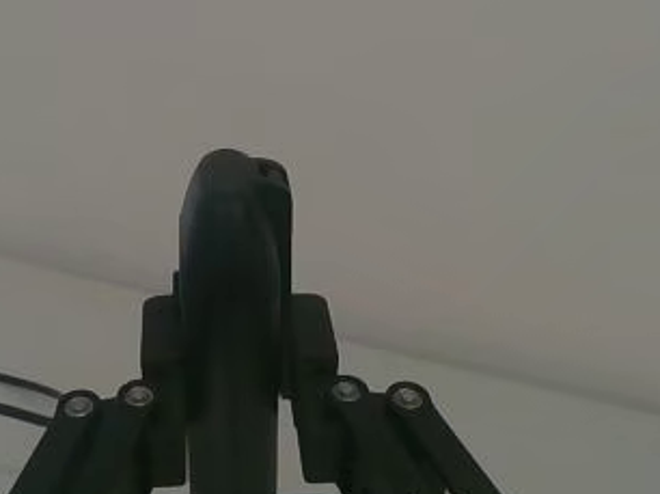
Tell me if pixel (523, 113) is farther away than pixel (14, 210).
no
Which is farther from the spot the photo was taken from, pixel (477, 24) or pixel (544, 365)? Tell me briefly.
Pixel (544, 365) is further.
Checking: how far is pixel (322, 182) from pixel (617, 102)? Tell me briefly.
It comes to 192 millimetres.
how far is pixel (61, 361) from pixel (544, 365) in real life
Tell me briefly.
Close to 320 millimetres.
